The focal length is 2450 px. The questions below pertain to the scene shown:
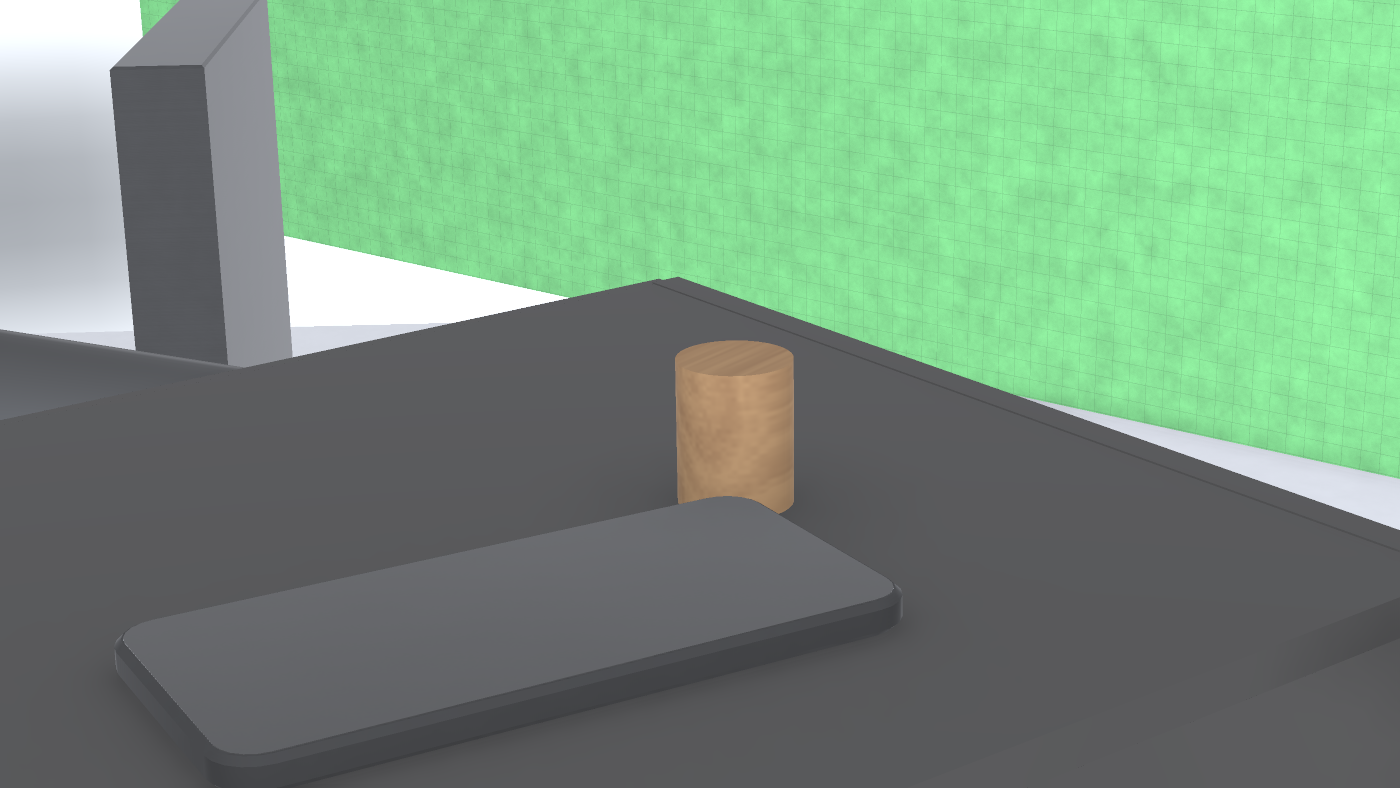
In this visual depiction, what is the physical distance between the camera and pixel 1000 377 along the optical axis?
4.96 metres

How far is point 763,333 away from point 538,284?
5.01 meters

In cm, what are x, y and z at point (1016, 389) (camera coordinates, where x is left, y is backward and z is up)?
(-64.0, -494.6, 0.9)

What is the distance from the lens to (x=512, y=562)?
1.793 feet

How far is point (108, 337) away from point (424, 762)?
5.12m

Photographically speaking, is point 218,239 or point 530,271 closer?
point 218,239

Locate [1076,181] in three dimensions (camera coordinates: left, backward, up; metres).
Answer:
(-0.728, -4.731, 0.411)

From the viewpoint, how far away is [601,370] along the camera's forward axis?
2.315 ft

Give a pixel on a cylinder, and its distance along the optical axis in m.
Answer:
(735, 422), 0.583 m

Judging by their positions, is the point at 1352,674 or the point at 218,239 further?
the point at 218,239

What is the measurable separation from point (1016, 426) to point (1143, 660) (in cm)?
15.0

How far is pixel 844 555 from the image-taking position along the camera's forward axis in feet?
1.80

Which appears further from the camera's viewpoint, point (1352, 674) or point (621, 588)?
point (1352, 674)

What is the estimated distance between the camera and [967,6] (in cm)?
478.5

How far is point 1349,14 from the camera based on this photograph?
429.3 centimetres

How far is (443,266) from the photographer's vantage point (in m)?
5.91

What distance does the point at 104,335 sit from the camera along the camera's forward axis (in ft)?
17.87

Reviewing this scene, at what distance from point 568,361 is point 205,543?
160 millimetres
